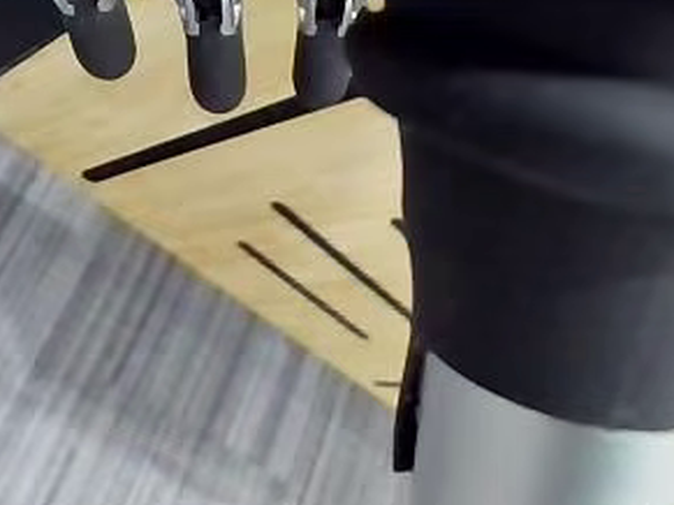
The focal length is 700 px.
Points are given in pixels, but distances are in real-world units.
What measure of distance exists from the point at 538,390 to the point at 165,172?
63.9 centimetres

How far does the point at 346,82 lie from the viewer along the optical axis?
0.174m

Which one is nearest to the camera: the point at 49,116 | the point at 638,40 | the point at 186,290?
the point at 638,40

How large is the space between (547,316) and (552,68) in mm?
22

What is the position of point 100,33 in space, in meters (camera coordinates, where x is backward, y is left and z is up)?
(-0.170, 0.058, 0.054)

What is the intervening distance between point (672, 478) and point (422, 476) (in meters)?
0.026

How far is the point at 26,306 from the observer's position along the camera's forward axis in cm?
70.6

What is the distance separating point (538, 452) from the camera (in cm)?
6.9

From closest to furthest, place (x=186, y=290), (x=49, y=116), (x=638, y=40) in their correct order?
(x=638, y=40)
(x=49, y=116)
(x=186, y=290)

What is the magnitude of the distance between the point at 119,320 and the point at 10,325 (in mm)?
112

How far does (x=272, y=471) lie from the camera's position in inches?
35.11

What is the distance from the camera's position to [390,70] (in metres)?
0.060

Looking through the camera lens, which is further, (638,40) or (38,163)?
(38,163)

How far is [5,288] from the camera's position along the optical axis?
692 mm

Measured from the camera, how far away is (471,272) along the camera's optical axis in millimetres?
64

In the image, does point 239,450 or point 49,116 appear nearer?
point 49,116

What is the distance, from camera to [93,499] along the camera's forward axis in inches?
29.25

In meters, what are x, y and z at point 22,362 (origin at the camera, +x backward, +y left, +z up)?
(-0.700, 0.307, -0.105)

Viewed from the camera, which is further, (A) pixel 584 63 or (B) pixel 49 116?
(B) pixel 49 116

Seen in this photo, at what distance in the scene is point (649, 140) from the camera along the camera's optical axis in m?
0.050

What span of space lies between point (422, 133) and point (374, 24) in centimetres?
1.2

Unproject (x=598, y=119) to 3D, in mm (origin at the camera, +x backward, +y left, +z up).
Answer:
(-51, -19, 10)

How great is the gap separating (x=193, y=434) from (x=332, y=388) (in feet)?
0.688
